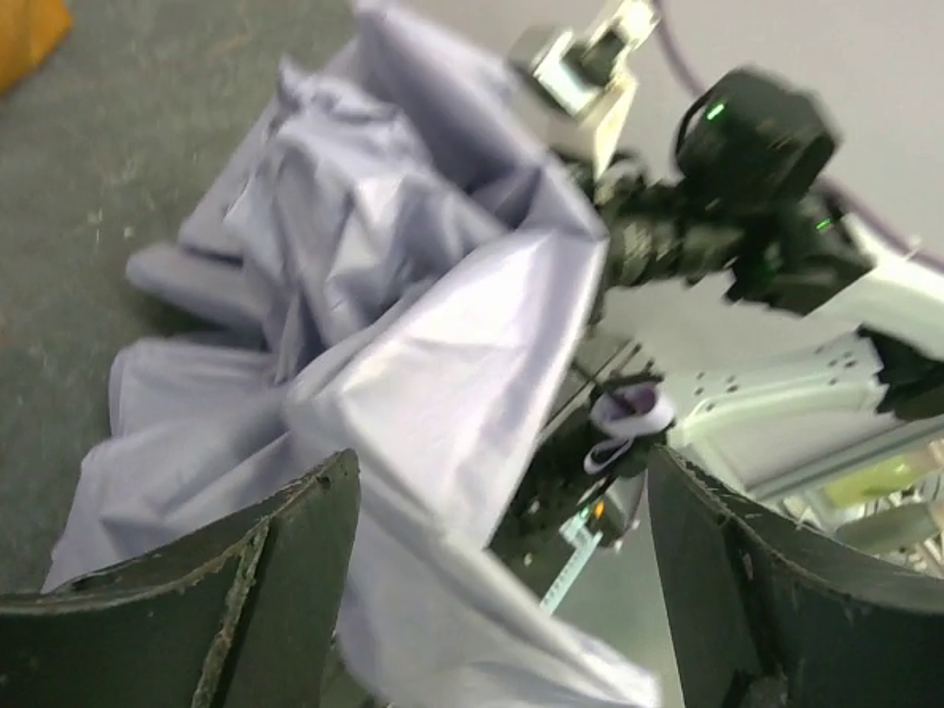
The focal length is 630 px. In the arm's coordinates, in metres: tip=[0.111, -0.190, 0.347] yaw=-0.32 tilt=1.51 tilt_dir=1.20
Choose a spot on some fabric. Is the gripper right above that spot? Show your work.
Fabric: pixel (393, 255)
Where the gripper would land: (157, 683)
Error right in the image ≈ -0.009 m, ignoring height (the point only appears right of the landing spot because of the viewpoint)
Error up in the image ≈ 0.119 m
Image right, in the arm's axes = (cos(yaw), sin(yaw)) = (cos(-0.32), sin(-0.32)) = (0.949, -0.315)
Image up, in the arm's axes = (-sin(yaw), cos(yaw)) = (0.315, 0.949)
Move = error right × image right + error up × image up = -0.009 × (0.949, -0.315) + 0.119 × (0.315, 0.949) = (0.029, 0.116) m
New position = tip + move = (0.111, -0.190) + (0.029, 0.116) = (0.140, -0.074) m
Length of the move = √(0.029² + 0.116²) = 0.120 m
Lined up (within 0.02 m)? 0.120 ≥ 0.02, so no
